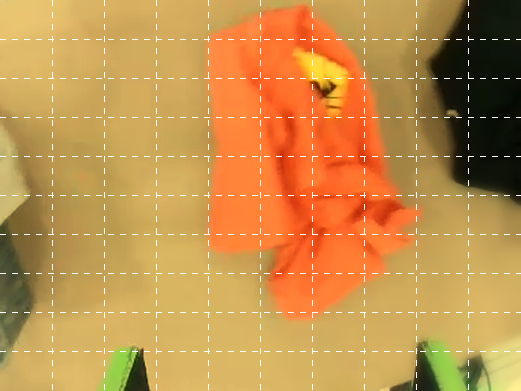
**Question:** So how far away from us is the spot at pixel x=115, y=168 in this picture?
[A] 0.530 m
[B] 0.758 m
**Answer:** [A]

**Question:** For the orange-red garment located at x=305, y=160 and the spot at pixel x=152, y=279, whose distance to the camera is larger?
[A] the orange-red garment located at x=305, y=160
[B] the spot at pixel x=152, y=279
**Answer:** [B]

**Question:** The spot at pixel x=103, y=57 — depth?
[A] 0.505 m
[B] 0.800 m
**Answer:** [A]

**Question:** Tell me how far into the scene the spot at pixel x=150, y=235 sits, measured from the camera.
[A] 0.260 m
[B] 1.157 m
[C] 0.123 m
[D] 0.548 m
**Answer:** [D]

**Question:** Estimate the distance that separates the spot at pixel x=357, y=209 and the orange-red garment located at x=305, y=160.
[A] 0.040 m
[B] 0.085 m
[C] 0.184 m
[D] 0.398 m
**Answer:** [B]

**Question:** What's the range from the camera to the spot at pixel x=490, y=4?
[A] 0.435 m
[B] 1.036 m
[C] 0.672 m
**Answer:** [A]

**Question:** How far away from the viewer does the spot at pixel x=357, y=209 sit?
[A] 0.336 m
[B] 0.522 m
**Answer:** [B]

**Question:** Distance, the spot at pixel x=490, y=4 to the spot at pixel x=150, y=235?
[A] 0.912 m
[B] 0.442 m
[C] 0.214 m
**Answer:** [B]

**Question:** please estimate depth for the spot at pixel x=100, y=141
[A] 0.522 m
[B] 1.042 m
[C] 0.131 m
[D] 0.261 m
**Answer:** [A]

